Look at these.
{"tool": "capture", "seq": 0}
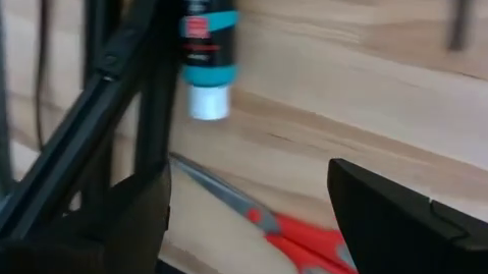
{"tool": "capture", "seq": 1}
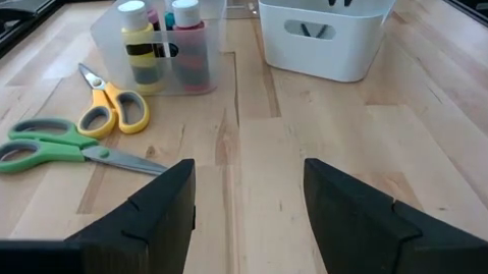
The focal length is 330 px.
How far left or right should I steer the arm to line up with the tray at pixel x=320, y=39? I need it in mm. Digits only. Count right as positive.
96
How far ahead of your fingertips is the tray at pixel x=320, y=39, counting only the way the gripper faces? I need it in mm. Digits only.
265
